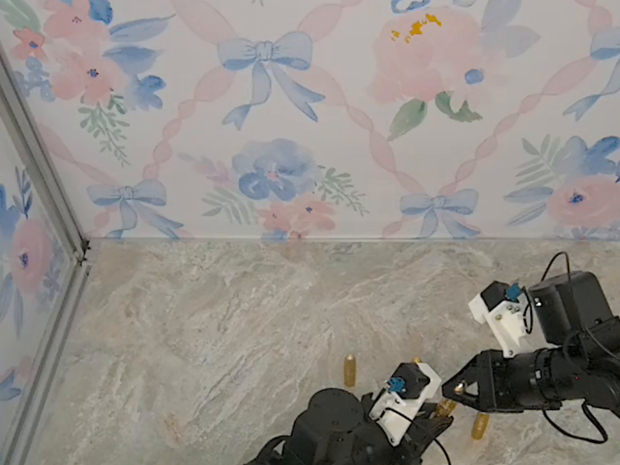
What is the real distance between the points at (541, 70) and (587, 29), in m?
0.09
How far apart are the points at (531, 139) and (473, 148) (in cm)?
9.9
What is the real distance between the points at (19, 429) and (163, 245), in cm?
40.7
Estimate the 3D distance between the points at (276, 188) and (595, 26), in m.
0.57
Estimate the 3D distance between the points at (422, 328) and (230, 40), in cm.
54.8
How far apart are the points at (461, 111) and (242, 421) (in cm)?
60.5
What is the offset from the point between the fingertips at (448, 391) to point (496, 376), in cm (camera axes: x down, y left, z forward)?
-2.8, -3.7, -9.5
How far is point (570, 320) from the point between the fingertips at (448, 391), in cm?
20.6
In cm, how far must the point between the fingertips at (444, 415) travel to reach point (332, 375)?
28.1
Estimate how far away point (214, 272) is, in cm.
119.1
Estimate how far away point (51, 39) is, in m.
0.96
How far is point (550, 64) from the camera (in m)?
1.00
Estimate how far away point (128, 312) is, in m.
1.13
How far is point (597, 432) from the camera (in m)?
0.67
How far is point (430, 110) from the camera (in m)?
1.05
